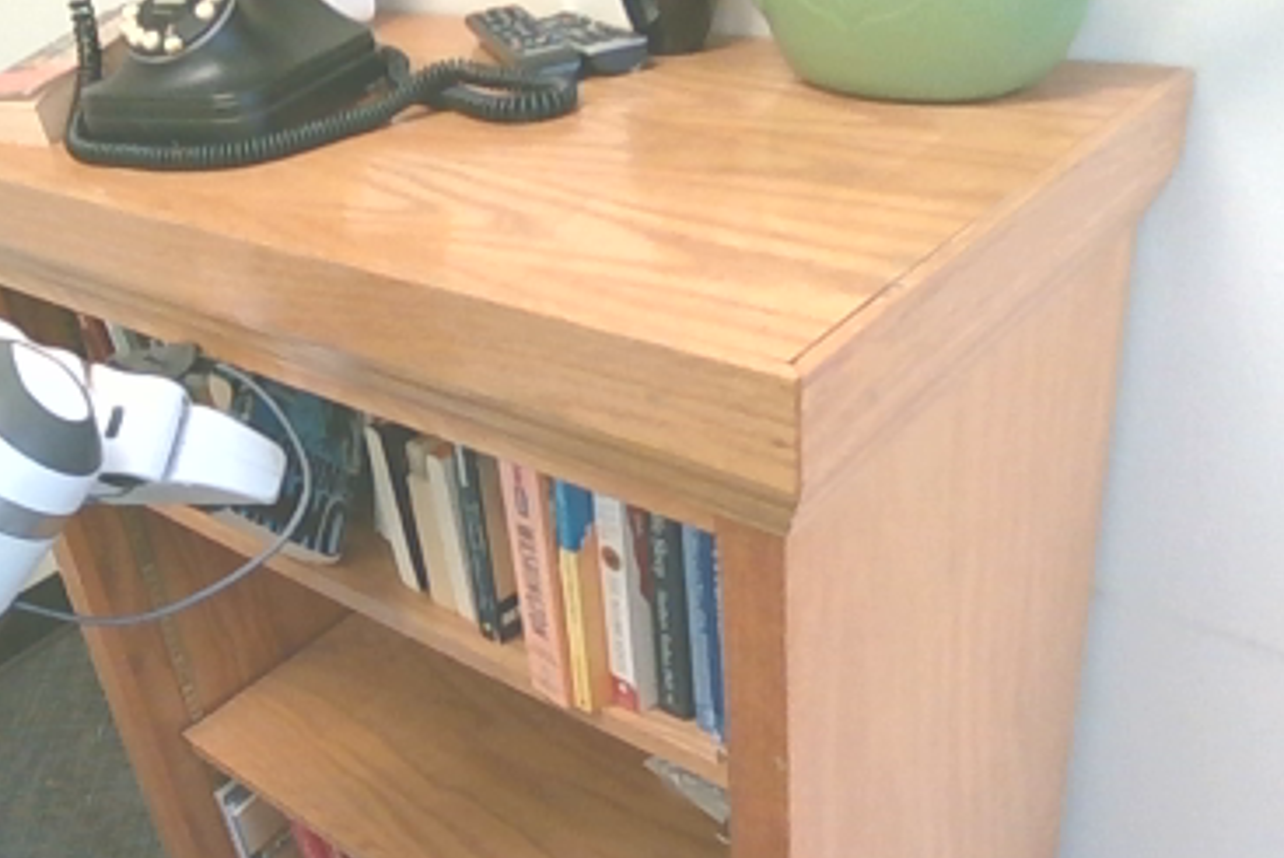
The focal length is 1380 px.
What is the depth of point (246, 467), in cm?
85.7
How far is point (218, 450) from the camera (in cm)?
84.5
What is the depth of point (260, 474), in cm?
86.4
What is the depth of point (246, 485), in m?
0.857
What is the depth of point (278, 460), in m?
0.873
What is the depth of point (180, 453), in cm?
84.0
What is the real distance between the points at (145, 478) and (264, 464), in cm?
7.8
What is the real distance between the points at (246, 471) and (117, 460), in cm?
7.9
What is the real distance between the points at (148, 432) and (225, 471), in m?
0.053
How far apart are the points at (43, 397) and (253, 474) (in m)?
0.156
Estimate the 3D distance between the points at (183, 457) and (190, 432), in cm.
1.6
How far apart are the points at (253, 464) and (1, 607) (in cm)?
17.6
